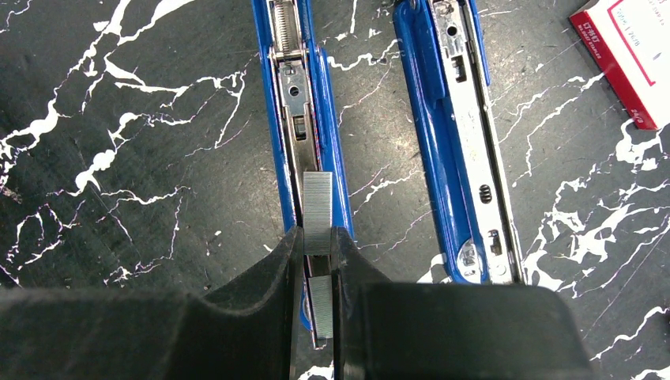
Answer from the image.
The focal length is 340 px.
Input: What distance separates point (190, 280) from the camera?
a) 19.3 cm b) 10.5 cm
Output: a
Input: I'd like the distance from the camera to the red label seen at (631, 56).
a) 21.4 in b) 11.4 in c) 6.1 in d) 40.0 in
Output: c
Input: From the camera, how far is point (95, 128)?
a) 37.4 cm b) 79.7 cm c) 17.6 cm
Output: c
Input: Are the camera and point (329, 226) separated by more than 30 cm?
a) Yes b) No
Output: b
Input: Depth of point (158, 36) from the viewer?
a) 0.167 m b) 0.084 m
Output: a
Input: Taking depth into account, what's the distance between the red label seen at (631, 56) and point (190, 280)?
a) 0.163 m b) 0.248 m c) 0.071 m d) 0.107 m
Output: b
